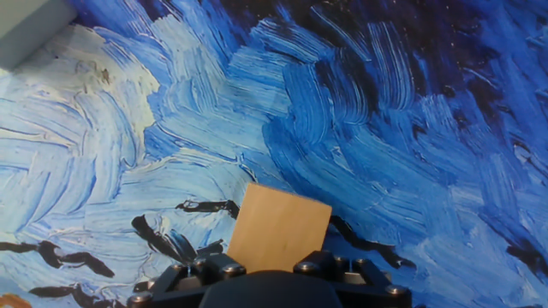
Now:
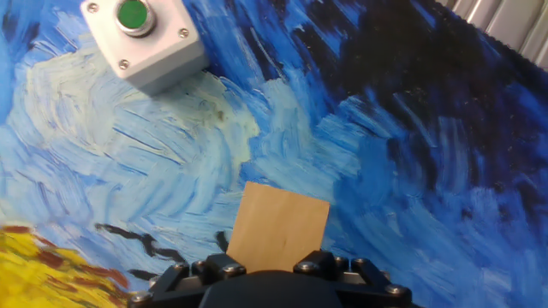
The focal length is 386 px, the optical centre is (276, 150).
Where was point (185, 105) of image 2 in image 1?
[57, 72]
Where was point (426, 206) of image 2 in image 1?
[374, 131]
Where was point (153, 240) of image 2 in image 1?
[56, 247]
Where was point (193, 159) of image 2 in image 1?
[84, 137]
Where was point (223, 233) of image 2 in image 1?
[142, 218]
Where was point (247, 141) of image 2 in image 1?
[146, 100]
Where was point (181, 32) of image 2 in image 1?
out of view
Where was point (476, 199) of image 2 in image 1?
[426, 111]
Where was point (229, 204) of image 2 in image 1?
[141, 182]
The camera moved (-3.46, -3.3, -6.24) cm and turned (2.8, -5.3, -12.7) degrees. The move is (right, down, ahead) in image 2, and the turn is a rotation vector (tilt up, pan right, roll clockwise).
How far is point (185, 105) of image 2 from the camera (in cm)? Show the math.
Same point in image 1: (57, 72)
Lens distortion: small
Without the rotation = (57, 72) rotated by (-2.8, 5.3, 12.7) degrees = (123, 55)
Parallax in x = 123 - 185 = -62 px
Pixels from centre = 123 - 276 = -153 px
Depth = (focal length × move right - pixels from centre × move ahead) / parallax = (386 × (-3.46) - (-153) × (-6.24)) / (-62) = (-1335.56 - 954.72) / (-62) = -2290.28 / (-62) = 36.9 cm
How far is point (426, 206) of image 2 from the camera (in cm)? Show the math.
Same point in image 1: (374, 131)
Lens distortion: small
Without the rotation = (374, 131) rotated by (-2.8, 5.3, 12.7) degrees = (413, 176)
Parallax in y = 176 - 206 = -30 px
Pixels from centre = 176 - 150 = 26 px
Depth = (focal length × move down - pixels from centre × move ahead) / parallax = (386 × (-3.3) - 26 × (-6.24)) / (-30) = (-1273.8 - (-162.24)) / (-30) = -1111.56 / (-30) = 37.1 cm
